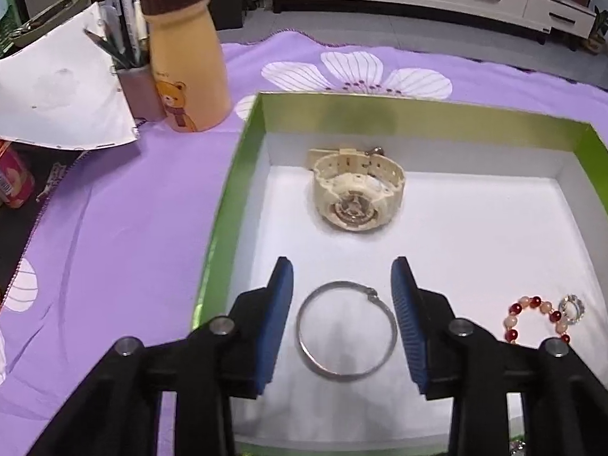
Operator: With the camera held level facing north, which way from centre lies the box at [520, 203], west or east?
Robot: East.
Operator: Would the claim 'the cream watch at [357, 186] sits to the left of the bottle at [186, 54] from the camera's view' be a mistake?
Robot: Yes.
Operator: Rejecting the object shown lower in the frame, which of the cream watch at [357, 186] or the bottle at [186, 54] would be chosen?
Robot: The bottle.
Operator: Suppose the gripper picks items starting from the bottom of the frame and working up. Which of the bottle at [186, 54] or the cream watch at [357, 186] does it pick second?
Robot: The bottle.
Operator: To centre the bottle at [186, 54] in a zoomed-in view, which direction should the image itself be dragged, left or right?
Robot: Right.
